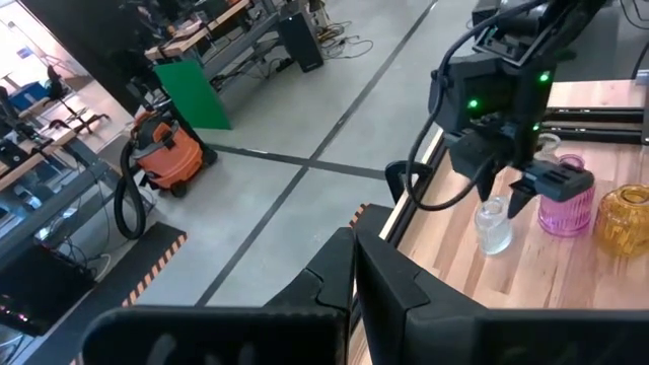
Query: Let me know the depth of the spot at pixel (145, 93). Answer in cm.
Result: 355 cm
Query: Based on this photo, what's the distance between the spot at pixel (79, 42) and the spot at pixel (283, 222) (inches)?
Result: 138 in
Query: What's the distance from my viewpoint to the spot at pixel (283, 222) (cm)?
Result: 208 cm
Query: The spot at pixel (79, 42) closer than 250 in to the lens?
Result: yes
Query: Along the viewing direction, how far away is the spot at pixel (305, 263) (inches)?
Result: 70 in
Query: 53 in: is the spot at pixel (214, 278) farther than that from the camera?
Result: yes
